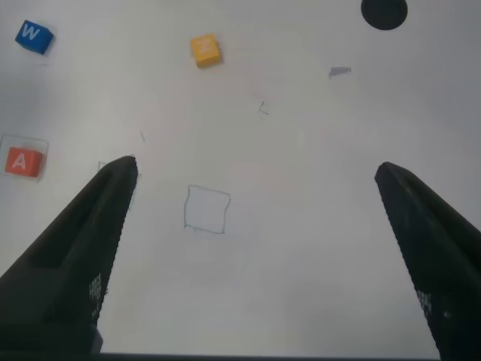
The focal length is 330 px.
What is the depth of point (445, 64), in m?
0.402
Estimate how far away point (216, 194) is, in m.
0.382
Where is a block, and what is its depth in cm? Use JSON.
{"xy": [34, 38], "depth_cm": 38.5}
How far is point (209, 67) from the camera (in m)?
0.399
